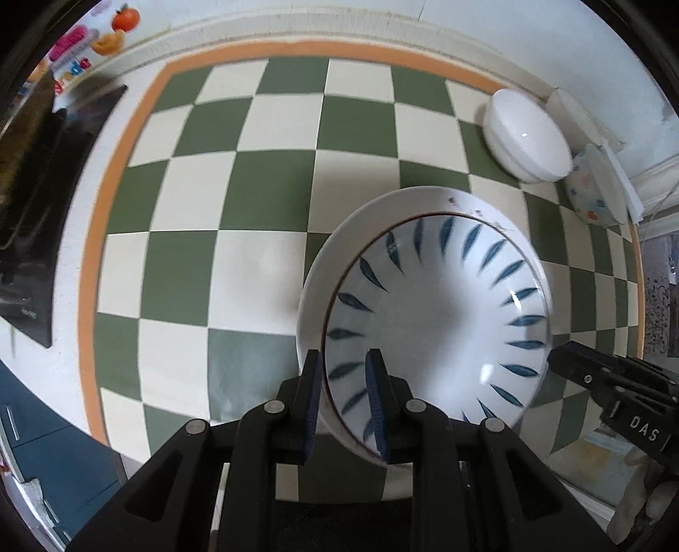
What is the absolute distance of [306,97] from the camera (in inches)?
8.58

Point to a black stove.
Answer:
[38,203]

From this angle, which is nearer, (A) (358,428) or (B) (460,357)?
(A) (358,428)

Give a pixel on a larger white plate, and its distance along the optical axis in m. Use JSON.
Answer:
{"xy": [335, 252], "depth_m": 0.155}

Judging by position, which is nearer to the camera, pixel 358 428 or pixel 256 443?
pixel 256 443

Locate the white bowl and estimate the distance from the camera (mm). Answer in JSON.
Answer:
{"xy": [527, 136], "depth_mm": 178}

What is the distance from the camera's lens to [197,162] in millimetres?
202

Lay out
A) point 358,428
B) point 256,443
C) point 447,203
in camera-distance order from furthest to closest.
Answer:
point 447,203 > point 358,428 > point 256,443

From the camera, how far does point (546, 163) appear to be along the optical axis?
0.176 metres

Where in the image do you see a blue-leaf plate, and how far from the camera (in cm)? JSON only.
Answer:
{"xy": [436, 322], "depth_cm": 18.4}

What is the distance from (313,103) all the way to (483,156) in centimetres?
19.0

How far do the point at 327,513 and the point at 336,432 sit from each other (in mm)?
124

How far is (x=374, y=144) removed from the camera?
0.712 feet

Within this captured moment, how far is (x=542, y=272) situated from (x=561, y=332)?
0.116 m

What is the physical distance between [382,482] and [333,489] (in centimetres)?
4.5

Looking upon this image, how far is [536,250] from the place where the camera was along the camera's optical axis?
221 millimetres

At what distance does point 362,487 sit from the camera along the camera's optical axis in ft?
0.599

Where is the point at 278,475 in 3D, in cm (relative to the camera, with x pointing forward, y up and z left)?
(17.9, -16.1, 5.5)

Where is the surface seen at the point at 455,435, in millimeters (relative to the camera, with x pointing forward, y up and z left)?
(64, -44, -34)

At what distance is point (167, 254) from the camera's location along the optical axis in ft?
0.628

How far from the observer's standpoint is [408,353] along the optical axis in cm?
17.7
